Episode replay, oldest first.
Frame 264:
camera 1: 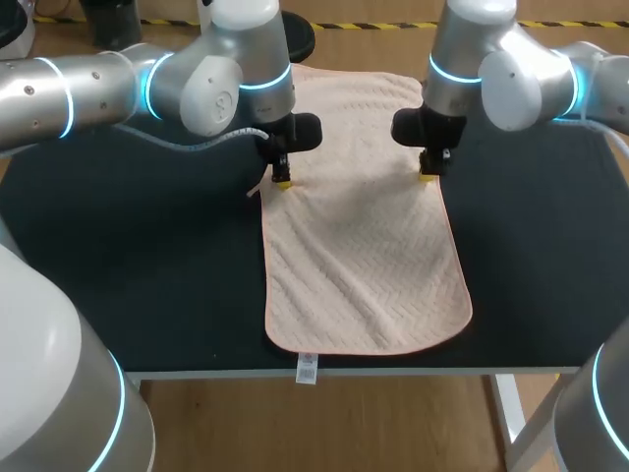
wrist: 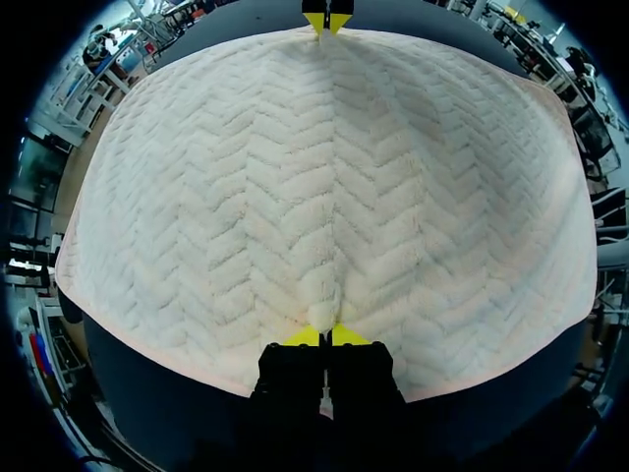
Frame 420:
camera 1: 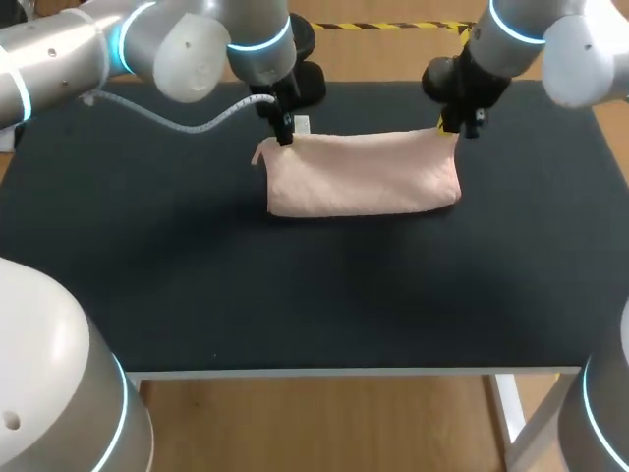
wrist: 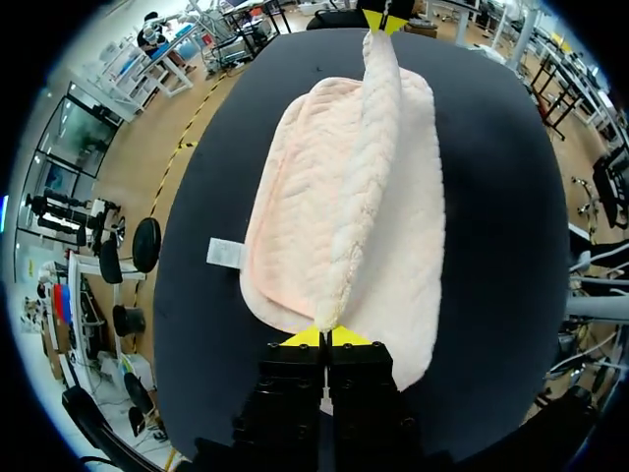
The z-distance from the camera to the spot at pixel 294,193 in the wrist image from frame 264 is 107 millimetres.
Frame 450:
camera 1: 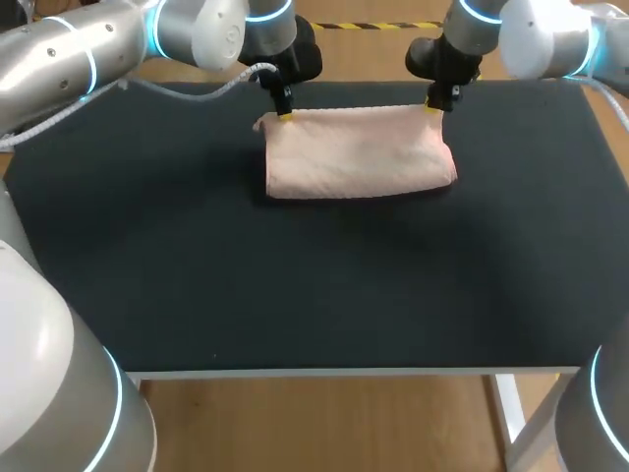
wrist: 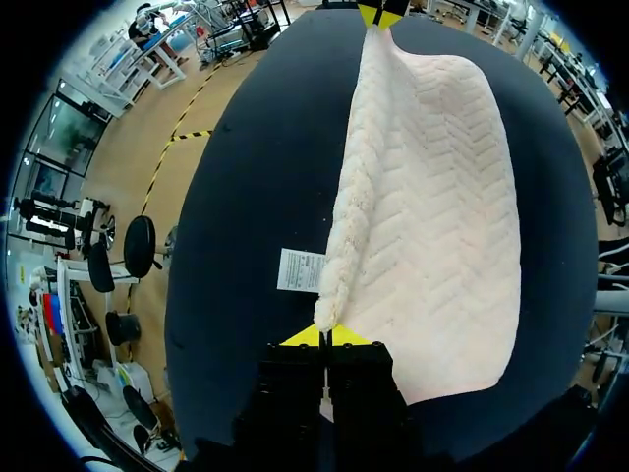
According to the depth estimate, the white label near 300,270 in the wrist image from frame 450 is 167 millimetres from the camera.
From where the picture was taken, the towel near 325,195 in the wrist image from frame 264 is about 106 millimetres away.
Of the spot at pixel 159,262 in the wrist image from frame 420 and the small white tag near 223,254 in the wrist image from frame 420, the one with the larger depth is the spot at pixel 159,262 in the wrist image from frame 420.
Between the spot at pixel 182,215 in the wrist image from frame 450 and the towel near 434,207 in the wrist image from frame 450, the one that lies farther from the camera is the spot at pixel 182,215 in the wrist image from frame 450.
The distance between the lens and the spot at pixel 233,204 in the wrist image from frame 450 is 191 millimetres.
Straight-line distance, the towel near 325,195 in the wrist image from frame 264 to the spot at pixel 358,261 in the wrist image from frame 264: 37 millimetres.
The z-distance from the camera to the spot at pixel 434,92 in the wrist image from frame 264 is 114 millimetres.
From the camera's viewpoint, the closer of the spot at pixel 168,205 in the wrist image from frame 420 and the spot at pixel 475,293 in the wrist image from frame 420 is the spot at pixel 475,293 in the wrist image from frame 420.
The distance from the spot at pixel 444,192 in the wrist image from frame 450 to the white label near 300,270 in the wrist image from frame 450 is 147 millimetres.
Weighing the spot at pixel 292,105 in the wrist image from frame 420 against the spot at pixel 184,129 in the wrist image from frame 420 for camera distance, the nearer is the spot at pixel 292,105 in the wrist image from frame 420.
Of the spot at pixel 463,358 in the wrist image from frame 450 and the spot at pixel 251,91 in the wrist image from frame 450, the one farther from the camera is the spot at pixel 251,91 in the wrist image from frame 450.
